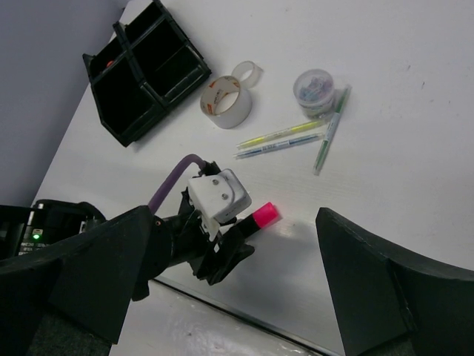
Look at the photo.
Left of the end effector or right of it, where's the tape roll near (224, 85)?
Left!
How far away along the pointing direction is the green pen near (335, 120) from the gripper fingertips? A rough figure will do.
Still 0.26m.
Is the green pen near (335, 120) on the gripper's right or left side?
Right, judging by the image.
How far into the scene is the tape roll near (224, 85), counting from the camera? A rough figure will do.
Somewhere near 0.54m.
